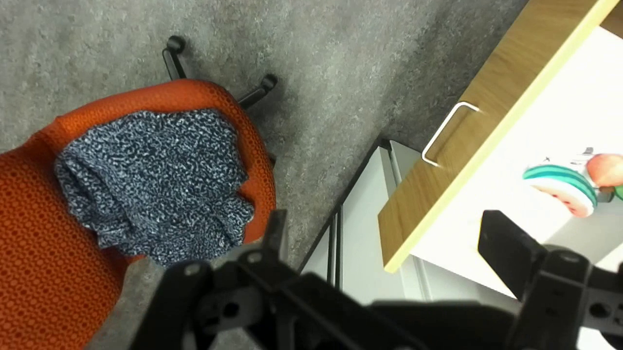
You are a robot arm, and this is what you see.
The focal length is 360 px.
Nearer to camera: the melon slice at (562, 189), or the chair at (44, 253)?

melon slice

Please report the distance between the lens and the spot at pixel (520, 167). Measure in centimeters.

59.2

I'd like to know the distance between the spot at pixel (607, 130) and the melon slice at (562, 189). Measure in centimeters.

10.8

